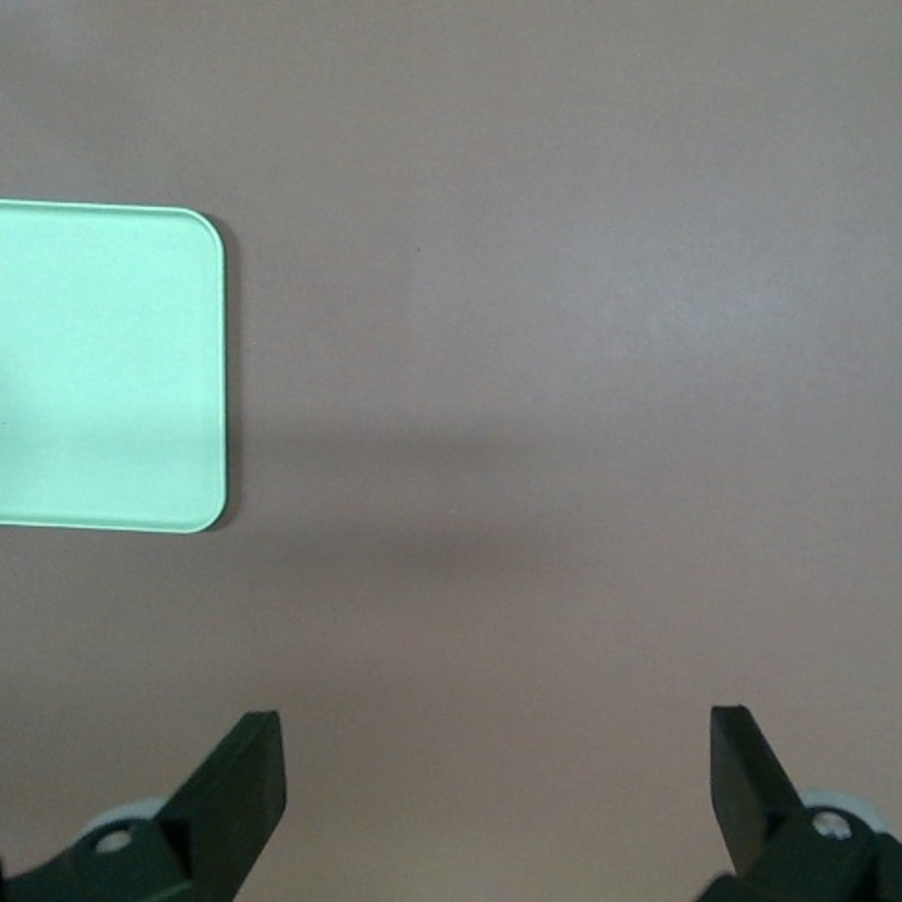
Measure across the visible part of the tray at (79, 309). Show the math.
Physical size ≈ 26.6 cm
Edges: (83, 205), (83, 527)
Size in pixels = 527 − 205 = 322 px
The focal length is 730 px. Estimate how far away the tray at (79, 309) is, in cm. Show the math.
Distance = focal length × physical size / size in pixels = 730 × 26.6 / 322 = 60.3 cm
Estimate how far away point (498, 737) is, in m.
0.641
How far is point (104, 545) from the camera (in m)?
0.622
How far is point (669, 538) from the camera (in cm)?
61.4
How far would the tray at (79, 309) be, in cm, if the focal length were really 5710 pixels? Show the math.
Distance = focal length × physical size / size in pixels = 5710 × 26.6 / 322 = 471.7 cm
